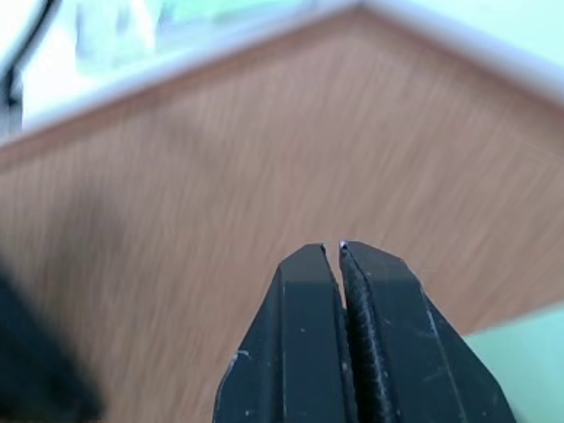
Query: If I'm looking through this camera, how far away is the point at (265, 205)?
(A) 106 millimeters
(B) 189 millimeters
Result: B
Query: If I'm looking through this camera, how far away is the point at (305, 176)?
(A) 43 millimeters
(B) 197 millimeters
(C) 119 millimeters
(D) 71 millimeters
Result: B
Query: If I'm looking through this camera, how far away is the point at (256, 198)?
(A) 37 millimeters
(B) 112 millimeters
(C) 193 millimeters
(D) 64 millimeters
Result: C
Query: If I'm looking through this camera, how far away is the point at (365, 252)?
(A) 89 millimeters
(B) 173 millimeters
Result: A
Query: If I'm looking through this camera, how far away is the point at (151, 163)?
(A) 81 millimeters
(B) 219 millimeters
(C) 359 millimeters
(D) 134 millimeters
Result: B
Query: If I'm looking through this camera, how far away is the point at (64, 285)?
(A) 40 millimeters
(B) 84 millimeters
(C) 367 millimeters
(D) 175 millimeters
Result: D
